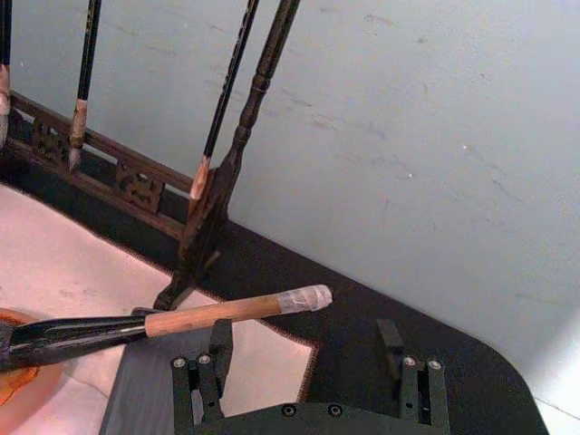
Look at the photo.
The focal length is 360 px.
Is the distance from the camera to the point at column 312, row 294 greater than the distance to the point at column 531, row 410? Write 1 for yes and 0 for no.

0

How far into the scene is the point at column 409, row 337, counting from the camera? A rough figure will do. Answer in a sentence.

Looking through the camera, the point at column 409, row 337 is about 40 centimetres away.

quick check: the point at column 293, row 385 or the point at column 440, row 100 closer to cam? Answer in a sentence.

Comparing the point at column 293, row 385 and the point at column 440, row 100, the smaller distance from the camera belongs to the point at column 293, row 385.

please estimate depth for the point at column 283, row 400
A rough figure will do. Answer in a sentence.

From the look of it, the point at column 283, row 400 is 28 centimetres from the camera.

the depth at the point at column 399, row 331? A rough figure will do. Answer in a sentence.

The camera is separated from the point at column 399, row 331 by 41 centimetres.

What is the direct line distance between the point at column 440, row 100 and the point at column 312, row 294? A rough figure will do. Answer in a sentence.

The point at column 312, row 294 lies at a distance from the point at column 440, row 100 of about 27 centimetres.

